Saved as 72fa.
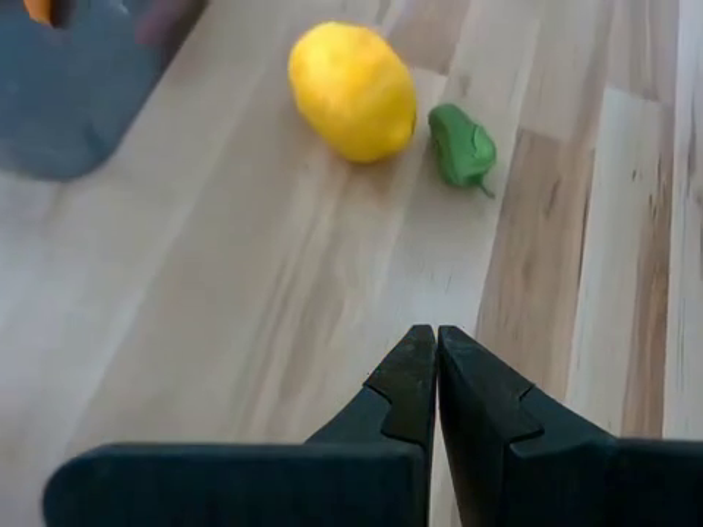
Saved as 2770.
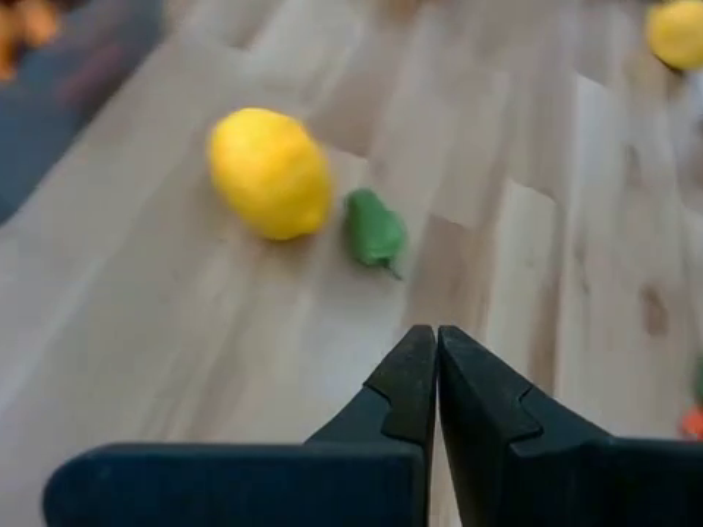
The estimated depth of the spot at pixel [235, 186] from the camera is 211 millimetres.
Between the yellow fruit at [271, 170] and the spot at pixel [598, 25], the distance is 377 millimetres.
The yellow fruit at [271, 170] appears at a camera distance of 205 millimetres.
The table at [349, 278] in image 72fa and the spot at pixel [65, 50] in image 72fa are 133 millimetres apart.
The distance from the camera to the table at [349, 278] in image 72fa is 207 millimetres.
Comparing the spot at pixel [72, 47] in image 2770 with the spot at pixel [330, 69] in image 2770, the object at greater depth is the spot at pixel [330, 69] in image 2770.
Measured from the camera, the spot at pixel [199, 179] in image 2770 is 248 millimetres away.
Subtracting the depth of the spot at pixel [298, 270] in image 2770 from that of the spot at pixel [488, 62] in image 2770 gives 114 millimetres.
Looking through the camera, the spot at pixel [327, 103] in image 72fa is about 197 millimetres away.
